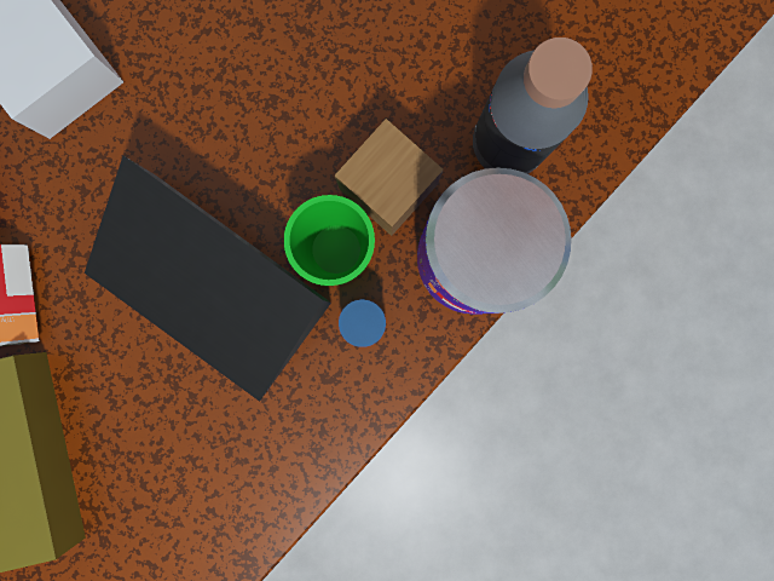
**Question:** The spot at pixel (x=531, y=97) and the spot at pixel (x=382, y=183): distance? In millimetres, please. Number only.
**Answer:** 108

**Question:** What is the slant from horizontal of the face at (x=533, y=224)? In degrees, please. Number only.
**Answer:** 0

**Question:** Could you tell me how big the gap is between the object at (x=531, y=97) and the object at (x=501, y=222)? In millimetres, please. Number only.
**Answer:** 20

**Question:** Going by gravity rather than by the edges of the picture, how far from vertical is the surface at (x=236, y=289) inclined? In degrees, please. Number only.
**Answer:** 54

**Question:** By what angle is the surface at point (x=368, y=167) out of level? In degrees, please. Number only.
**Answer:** 0

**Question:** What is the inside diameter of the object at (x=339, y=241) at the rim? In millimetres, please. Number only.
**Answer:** 46

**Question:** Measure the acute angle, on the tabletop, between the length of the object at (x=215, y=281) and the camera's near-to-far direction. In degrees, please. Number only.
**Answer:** 53

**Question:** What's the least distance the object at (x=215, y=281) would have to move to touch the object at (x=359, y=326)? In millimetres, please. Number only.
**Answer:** 11

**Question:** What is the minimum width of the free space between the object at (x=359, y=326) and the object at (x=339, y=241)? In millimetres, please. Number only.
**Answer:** 13

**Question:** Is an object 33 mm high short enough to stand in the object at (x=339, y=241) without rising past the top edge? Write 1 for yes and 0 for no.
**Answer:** 1

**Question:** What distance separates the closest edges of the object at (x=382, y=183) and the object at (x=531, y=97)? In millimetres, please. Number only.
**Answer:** 31

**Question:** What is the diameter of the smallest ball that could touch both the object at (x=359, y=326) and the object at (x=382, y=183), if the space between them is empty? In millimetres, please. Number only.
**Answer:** 46

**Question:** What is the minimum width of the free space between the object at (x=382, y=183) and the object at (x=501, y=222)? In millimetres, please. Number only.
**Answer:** 13

